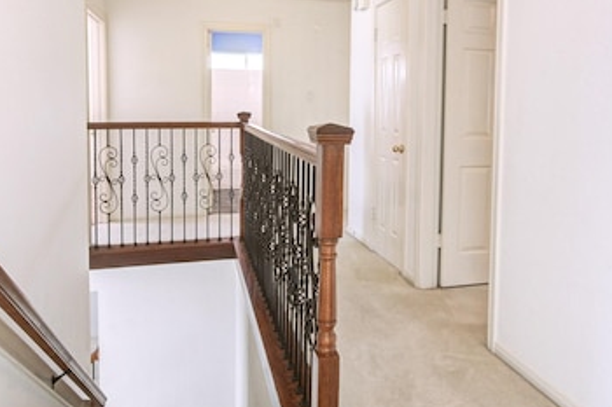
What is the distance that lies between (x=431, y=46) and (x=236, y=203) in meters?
3.49

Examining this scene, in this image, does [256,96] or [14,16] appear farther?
[256,96]

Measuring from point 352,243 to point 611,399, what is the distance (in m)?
2.70

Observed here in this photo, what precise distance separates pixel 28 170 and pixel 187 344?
3.03 meters

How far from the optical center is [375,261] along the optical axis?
3.88 meters

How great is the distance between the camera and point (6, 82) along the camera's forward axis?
1910 mm

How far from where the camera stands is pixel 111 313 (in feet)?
15.4

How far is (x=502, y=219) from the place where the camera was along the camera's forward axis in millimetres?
2373

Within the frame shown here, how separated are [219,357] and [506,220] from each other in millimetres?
3417

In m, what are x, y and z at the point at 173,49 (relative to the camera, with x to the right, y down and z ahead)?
(-1.41, -1.68, 5.31)

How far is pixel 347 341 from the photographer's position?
2.66 m

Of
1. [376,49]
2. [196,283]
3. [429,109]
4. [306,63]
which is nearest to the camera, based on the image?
[429,109]

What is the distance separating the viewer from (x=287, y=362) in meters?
2.35

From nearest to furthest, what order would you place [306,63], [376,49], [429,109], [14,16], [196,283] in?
[14,16], [429,109], [376,49], [196,283], [306,63]

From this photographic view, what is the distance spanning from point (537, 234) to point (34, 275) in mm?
2223

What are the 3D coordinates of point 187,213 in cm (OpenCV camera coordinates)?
(-124, 8, 548)

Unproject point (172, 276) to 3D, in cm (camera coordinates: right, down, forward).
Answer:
(-117, 62, 467)

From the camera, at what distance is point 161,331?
4.80 metres

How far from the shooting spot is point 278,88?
5579 mm

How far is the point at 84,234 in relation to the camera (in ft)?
11.2

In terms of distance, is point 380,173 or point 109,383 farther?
point 109,383

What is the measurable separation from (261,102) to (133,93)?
53.0 inches

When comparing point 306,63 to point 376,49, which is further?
point 306,63
